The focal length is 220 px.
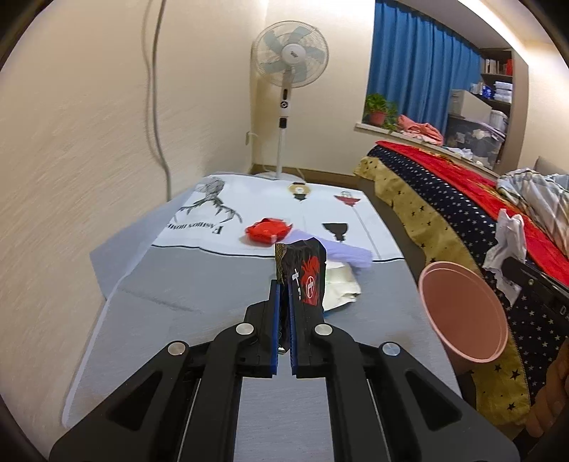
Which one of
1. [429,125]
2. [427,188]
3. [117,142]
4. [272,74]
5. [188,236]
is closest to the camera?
[117,142]

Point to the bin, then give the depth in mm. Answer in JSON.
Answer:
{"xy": [462, 313], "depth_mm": 366}

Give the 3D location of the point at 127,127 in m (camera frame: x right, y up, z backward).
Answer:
(-0.225, 0.150, -0.227)

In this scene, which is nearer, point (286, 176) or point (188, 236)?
point (188, 236)

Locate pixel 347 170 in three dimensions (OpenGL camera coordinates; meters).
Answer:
(0.499, 0.488, -1.627)

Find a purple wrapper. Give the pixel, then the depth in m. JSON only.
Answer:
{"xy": [347, 254], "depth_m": 0.317}

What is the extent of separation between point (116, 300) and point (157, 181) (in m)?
0.23

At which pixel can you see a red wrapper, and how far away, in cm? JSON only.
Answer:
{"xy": [267, 229], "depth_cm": 38.2}

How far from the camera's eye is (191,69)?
356 mm

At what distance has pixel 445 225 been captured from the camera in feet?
1.63

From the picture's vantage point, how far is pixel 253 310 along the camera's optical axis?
88mm

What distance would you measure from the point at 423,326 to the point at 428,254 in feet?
1.29

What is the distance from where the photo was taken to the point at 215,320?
0.24 meters

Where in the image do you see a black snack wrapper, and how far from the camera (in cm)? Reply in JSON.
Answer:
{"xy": [306, 275], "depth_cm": 14.0}

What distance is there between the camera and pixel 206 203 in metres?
0.49

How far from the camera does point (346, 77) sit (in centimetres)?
121.8

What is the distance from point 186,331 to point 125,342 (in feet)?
0.27

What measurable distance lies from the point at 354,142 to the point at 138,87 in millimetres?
1554

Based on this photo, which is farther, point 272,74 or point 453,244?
point 272,74

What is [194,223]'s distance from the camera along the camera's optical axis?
0.41m

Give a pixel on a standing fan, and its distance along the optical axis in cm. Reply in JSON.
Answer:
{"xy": [290, 71], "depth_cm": 101.2}

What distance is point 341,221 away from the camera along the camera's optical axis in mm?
474
